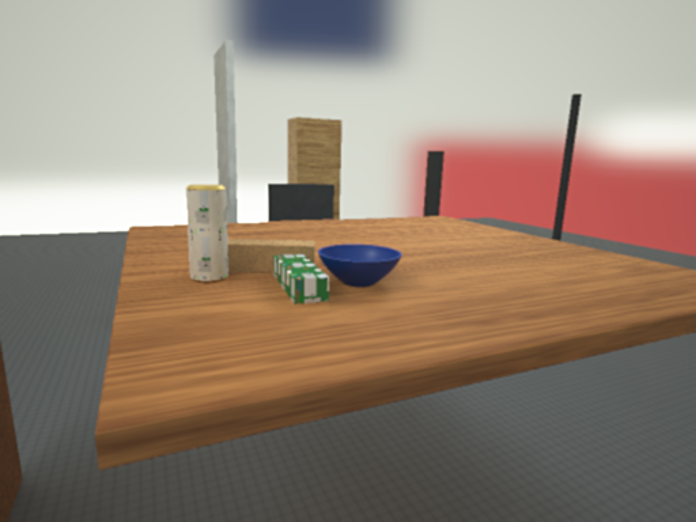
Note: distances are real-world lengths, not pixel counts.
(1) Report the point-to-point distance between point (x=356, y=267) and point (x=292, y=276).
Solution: 8.7cm
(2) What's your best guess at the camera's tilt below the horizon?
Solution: 13°
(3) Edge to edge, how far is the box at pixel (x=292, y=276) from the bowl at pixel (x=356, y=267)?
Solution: 1.2cm
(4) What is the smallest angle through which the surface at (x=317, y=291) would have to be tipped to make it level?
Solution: 90°
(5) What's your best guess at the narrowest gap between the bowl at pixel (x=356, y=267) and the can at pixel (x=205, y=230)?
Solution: 12.9cm
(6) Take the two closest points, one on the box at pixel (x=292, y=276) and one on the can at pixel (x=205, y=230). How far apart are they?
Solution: 6.6cm
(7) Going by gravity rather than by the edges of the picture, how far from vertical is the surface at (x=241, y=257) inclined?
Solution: 0°
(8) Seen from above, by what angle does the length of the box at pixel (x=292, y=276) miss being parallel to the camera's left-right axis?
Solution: 70°
